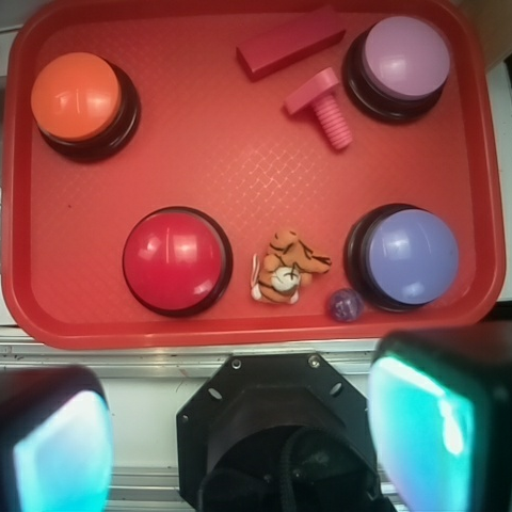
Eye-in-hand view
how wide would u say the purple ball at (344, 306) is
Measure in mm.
25 millimetres
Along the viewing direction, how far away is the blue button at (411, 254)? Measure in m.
0.256 metres
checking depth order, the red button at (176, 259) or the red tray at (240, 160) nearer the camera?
The red button
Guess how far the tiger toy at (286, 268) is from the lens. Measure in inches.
10.1 inches
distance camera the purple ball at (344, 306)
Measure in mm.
263 millimetres
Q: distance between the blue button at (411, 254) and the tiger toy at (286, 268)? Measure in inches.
3.7 inches
